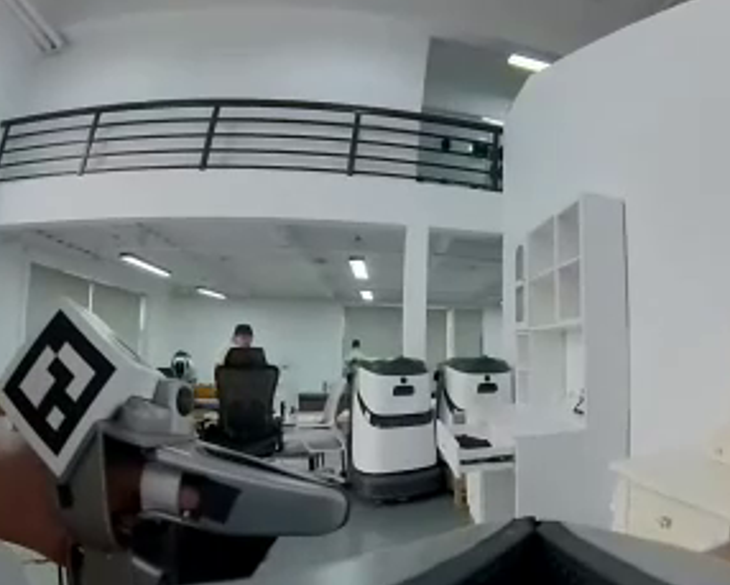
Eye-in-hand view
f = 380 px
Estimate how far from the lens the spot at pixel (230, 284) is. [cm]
647.0 centimeters
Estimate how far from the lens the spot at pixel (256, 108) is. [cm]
372.3 centimeters
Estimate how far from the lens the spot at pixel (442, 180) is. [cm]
373.3 centimeters
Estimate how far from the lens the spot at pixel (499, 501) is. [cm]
176.0 centimeters
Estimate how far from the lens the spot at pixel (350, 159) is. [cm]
372.0 centimeters
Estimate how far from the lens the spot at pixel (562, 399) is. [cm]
192.2 centimeters
